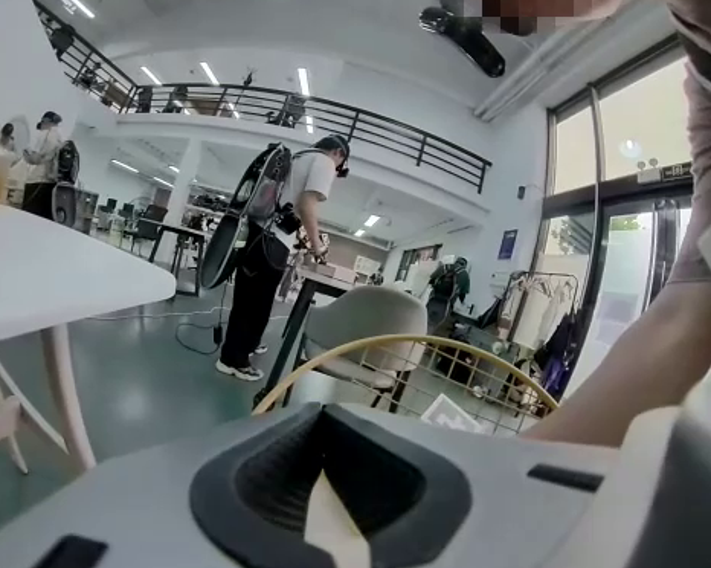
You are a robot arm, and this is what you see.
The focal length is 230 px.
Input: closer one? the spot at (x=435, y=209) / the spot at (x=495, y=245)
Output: The spot at (x=495, y=245) is the nearer one.
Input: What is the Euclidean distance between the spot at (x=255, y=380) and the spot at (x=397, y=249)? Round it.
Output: I'd say 5.2 m.
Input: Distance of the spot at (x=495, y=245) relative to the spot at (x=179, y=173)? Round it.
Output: About 5.8 m, straight-line.
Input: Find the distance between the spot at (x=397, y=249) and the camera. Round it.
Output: Its depth is about 5.9 m.
